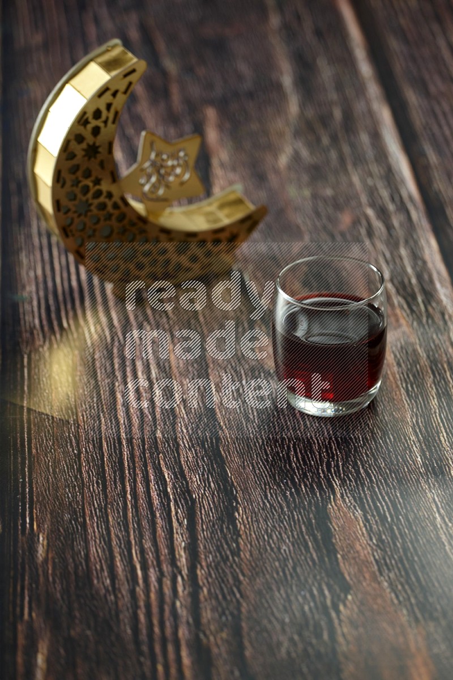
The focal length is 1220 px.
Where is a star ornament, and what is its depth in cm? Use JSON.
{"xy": [163, 171], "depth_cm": 81.0}
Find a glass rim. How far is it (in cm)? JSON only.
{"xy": [330, 258], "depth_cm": 75.2}
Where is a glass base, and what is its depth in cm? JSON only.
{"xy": [332, 405], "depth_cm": 71.5}
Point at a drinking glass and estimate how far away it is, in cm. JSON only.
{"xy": [329, 333], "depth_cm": 69.7}
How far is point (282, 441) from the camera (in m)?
0.705
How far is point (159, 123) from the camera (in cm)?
101.3
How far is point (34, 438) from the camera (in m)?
0.712
